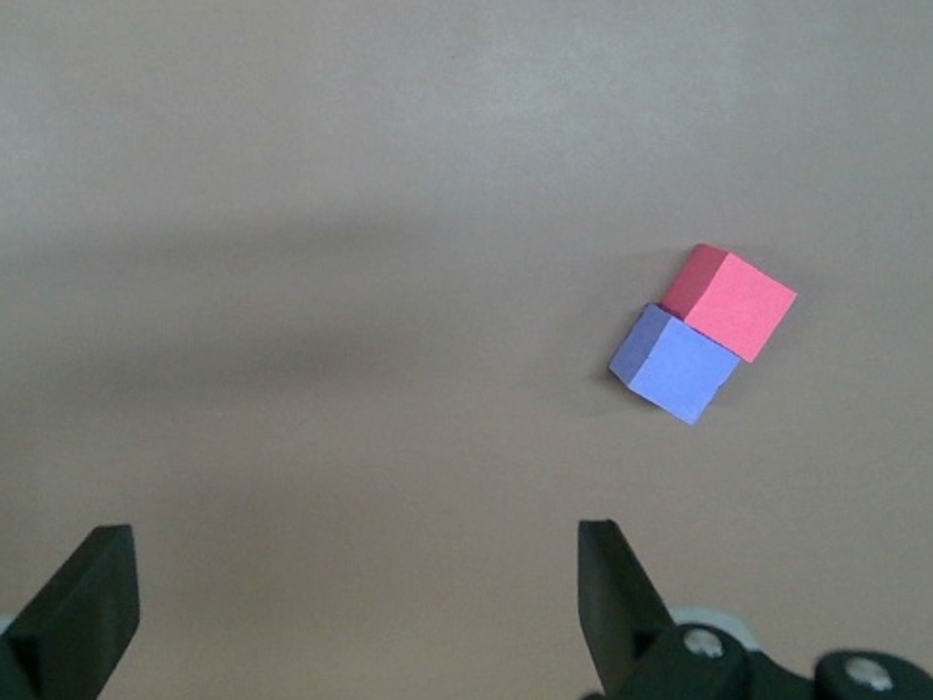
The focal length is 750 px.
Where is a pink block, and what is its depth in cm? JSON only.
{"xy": [720, 295], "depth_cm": 53.5}
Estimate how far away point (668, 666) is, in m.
0.100
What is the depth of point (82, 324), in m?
0.618
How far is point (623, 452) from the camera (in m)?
0.612
